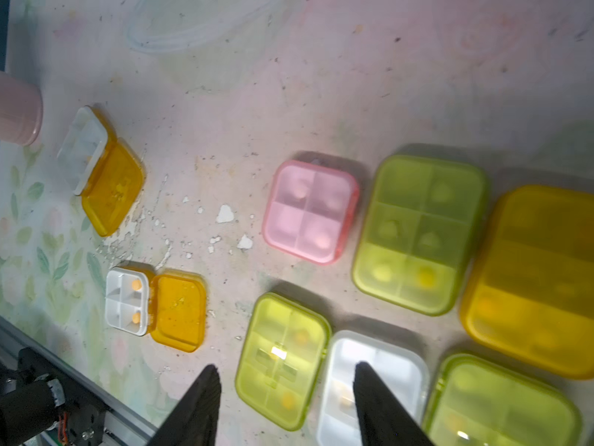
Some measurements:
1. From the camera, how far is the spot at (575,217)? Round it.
0.15 meters
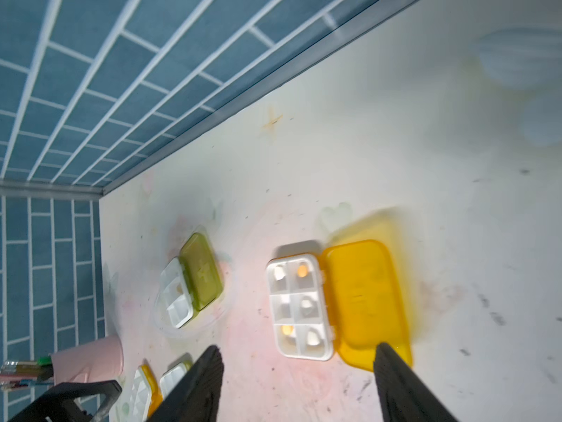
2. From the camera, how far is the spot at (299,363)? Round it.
0.26 meters
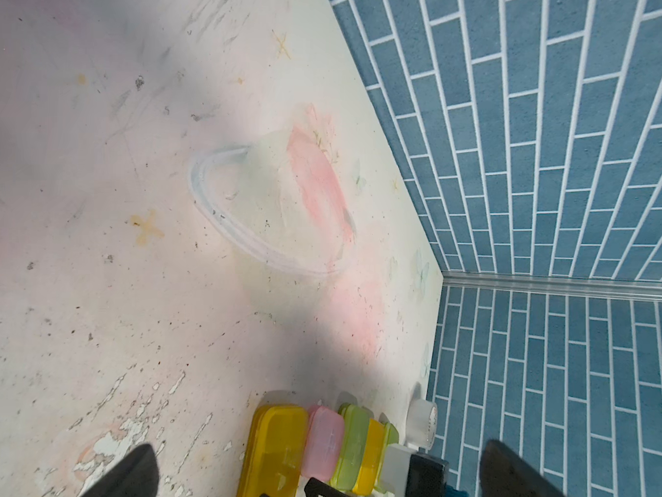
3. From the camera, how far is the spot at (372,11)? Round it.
0.43 meters
